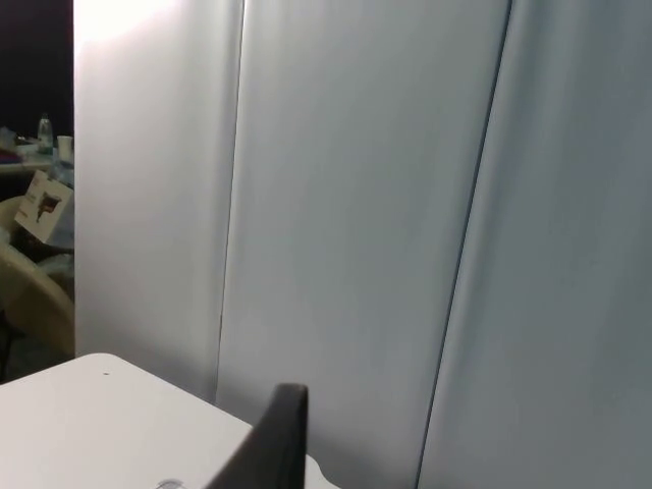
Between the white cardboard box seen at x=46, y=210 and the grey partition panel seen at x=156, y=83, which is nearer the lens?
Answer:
the grey partition panel
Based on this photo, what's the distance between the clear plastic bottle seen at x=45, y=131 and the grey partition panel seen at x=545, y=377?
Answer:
2.532 metres
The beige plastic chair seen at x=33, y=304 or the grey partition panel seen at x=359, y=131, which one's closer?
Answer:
the grey partition panel
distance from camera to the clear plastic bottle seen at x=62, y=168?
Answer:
2.155 metres
